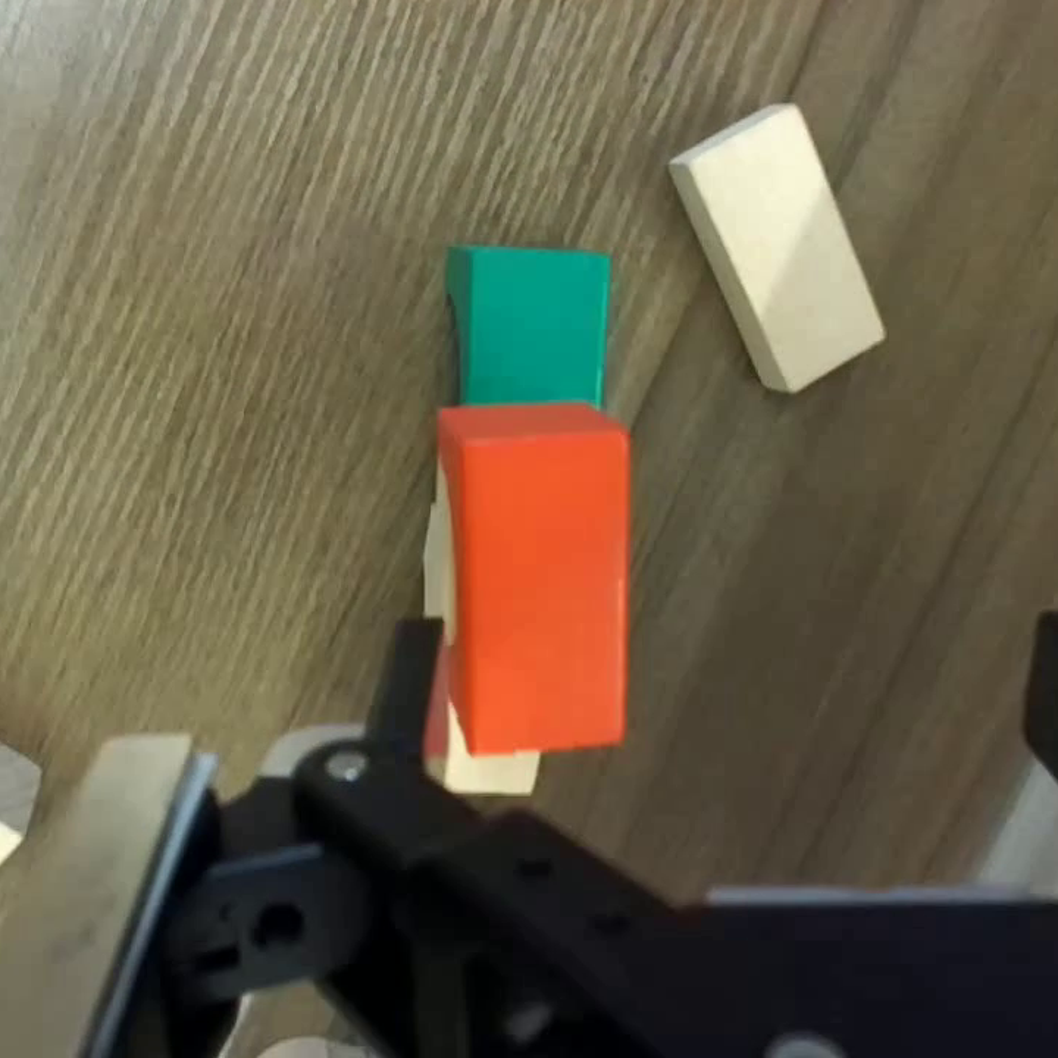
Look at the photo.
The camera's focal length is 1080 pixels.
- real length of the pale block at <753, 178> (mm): 61
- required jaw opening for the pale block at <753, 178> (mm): 31
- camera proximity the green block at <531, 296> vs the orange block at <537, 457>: orange block
